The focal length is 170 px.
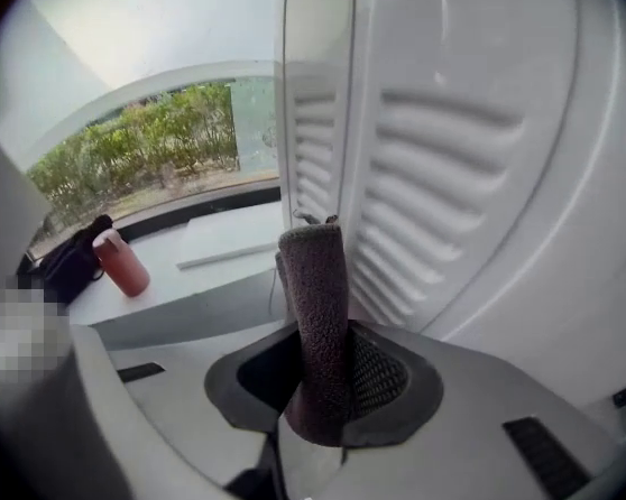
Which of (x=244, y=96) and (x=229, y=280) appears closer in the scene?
(x=229, y=280)

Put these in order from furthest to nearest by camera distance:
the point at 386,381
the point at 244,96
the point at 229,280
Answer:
the point at 244,96 → the point at 229,280 → the point at 386,381

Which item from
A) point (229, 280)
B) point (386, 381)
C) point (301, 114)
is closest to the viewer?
point (386, 381)

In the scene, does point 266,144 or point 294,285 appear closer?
point 294,285

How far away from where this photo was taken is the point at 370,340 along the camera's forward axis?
79 mm

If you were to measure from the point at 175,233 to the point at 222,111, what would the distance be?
44.3 centimetres

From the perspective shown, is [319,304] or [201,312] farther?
[201,312]

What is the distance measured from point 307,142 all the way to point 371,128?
0.064 metres

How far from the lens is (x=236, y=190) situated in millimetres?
523

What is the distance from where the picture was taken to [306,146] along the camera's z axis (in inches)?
4.70

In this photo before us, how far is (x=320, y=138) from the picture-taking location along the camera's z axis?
103mm

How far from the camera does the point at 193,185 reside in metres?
0.560

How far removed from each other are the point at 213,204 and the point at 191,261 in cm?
21.5

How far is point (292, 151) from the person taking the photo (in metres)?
0.140

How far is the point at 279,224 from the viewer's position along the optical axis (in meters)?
0.451

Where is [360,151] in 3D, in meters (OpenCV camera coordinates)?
(0.025, -0.052, 0.080)

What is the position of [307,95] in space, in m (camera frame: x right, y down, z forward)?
(-0.006, -0.108, 0.094)

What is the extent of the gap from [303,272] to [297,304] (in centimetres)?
1.8

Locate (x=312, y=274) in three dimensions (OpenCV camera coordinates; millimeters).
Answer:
(0, 12, 87)

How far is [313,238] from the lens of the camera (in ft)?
0.282

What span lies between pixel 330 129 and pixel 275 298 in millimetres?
384

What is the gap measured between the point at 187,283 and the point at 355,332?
1.232 feet

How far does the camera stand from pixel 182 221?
461mm
